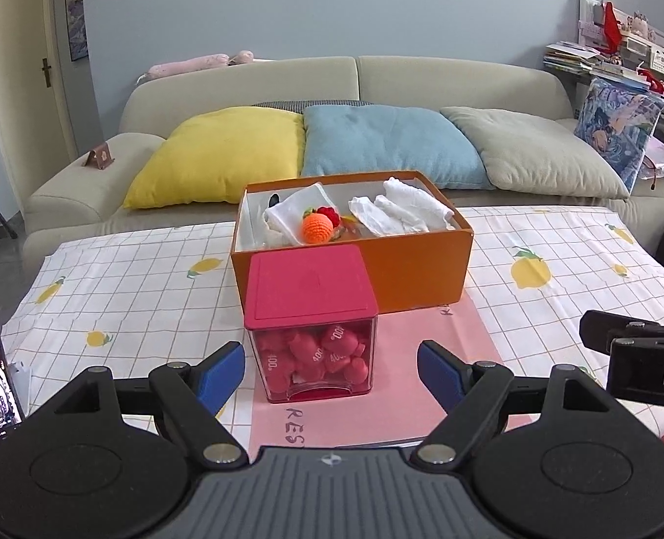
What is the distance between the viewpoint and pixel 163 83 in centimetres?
124.1

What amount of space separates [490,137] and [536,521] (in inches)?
35.38

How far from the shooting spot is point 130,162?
3.264ft

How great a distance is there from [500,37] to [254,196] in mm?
1480

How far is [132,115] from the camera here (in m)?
1.236

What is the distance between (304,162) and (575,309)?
59.6 cm

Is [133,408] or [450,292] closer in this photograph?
[133,408]

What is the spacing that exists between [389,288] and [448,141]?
50.0cm

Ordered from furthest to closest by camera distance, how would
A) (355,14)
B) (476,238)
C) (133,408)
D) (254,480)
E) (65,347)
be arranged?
(355,14) → (476,238) → (65,347) → (133,408) → (254,480)

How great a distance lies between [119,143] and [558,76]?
1911 mm

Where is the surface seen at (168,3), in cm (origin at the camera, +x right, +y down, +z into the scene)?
(-70.7, -114.6, 114.4)

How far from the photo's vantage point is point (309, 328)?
1.070ft

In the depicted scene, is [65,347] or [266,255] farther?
[65,347]

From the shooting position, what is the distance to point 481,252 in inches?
23.25

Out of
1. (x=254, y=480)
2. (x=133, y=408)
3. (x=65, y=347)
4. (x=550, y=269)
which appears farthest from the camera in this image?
(x=550, y=269)

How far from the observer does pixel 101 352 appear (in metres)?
0.429

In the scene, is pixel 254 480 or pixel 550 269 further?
pixel 550 269

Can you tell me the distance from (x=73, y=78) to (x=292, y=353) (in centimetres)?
309.0

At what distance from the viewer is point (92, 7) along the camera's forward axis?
1078 mm

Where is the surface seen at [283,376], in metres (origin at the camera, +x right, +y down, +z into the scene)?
(-0.048, 0.106, 0.349)

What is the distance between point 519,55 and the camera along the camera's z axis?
133.5 cm

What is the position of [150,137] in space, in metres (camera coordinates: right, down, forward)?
(-0.684, -0.496, 1.193)

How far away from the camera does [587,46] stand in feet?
4.008
